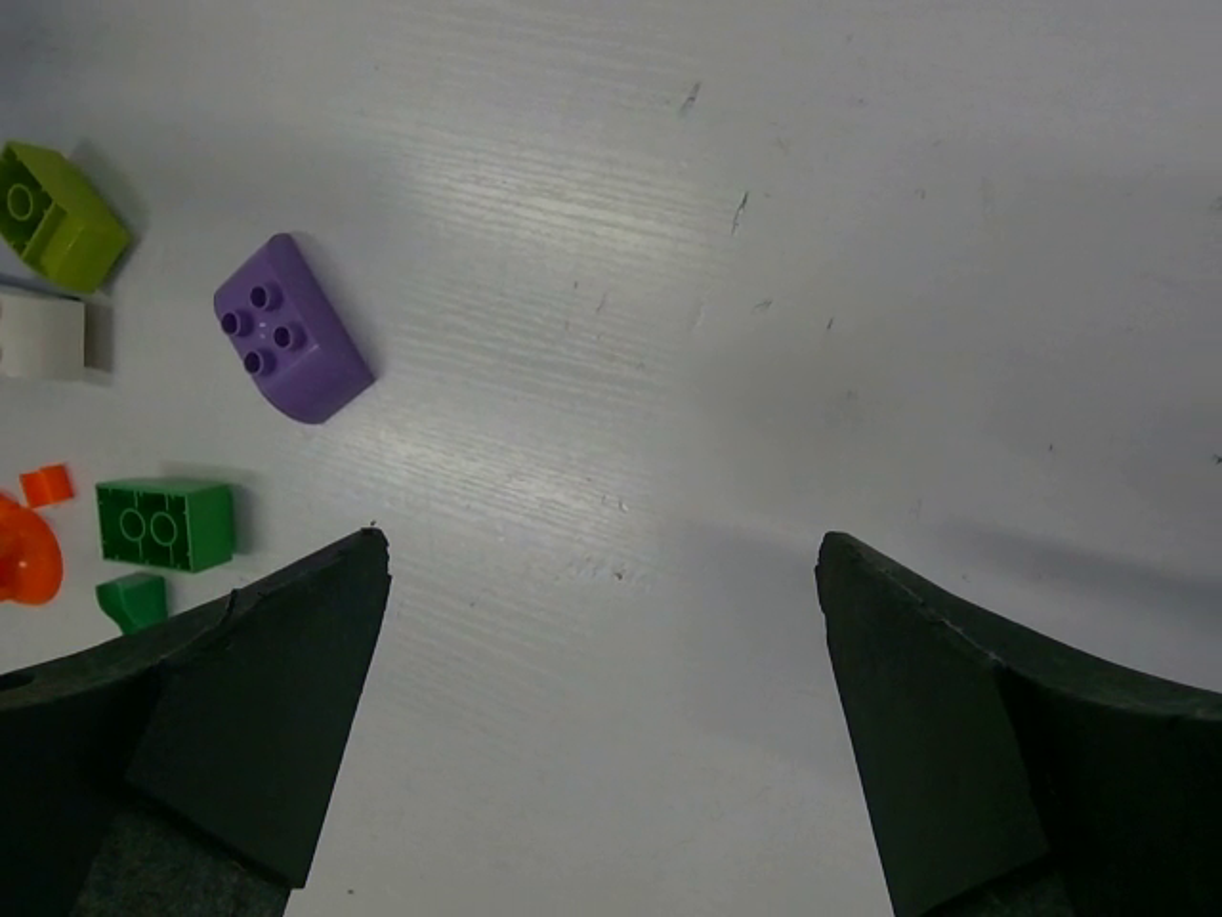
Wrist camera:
To tow the green brick near [172, 524] toward the nearer side edge of the picture, do you pull it left?
yes
If the wrist turned the camera toward the green brick near [172, 524], would it be turning left or right?
left
